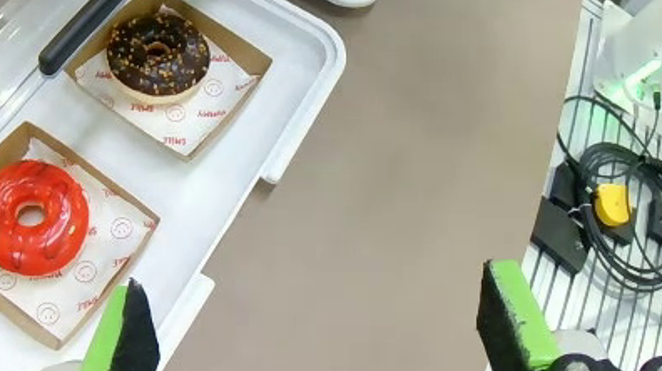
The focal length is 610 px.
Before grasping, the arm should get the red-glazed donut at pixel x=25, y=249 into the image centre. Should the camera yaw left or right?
Left

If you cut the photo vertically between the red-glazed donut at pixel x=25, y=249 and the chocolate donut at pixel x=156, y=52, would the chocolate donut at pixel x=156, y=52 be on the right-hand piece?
Yes

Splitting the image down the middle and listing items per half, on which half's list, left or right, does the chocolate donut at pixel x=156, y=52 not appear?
Right

